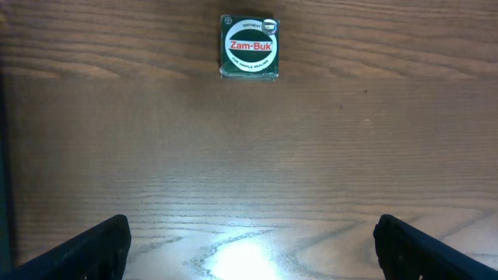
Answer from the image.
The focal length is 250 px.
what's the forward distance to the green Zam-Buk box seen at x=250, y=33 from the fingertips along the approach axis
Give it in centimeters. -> 22.2cm
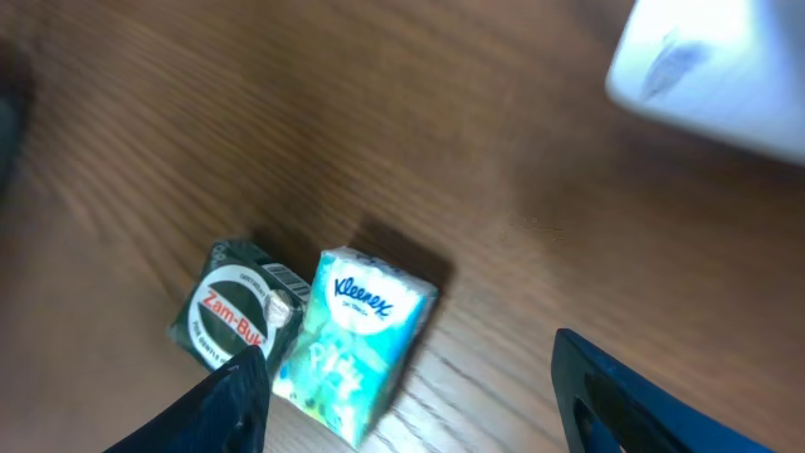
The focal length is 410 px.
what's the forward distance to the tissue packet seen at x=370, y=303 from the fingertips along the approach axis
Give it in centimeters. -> 7.2cm
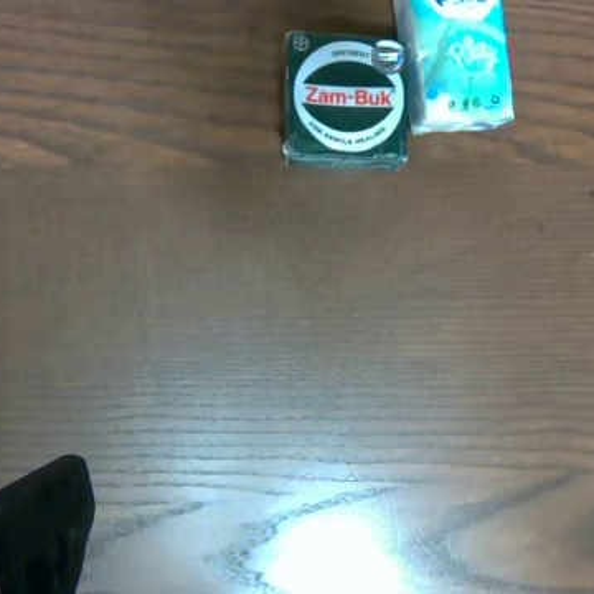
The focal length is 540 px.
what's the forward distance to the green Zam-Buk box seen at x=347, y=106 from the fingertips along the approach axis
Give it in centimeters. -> 21.4cm
